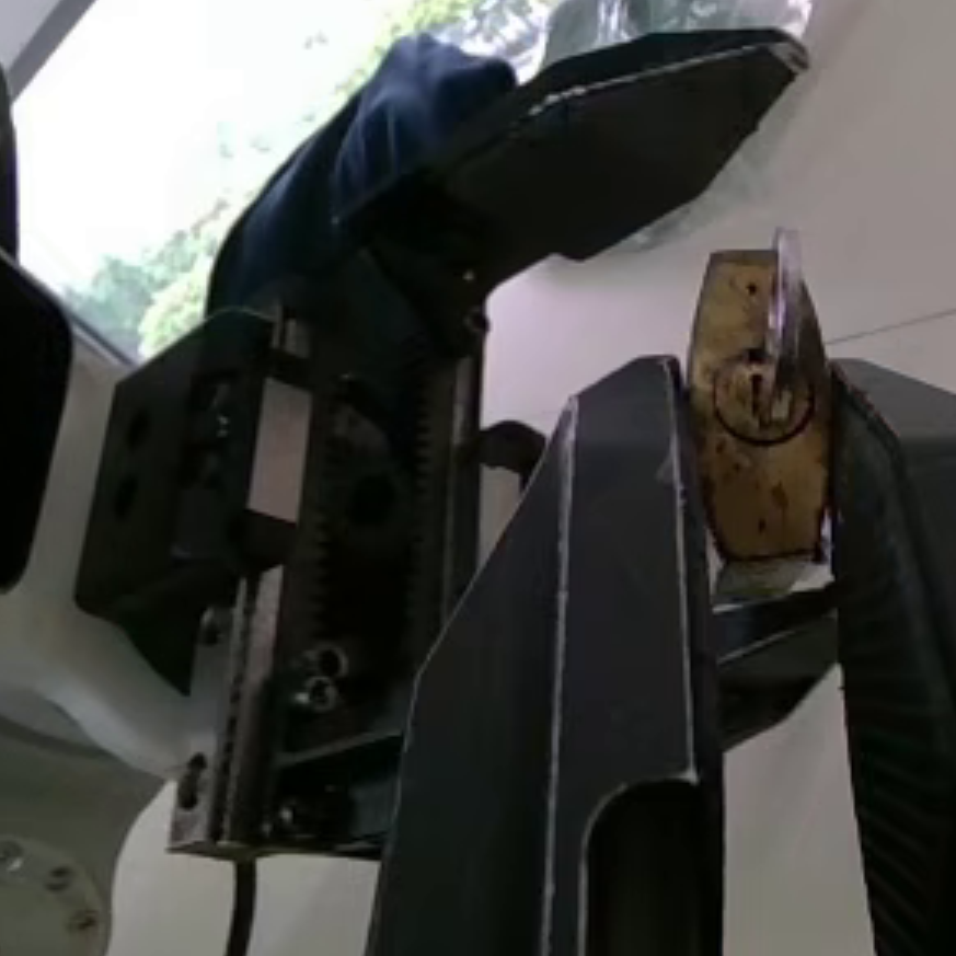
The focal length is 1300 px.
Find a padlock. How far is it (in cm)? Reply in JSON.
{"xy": [760, 412], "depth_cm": 9.7}
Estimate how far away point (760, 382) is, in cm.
9.7
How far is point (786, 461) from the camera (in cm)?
9.9
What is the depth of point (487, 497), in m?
0.175
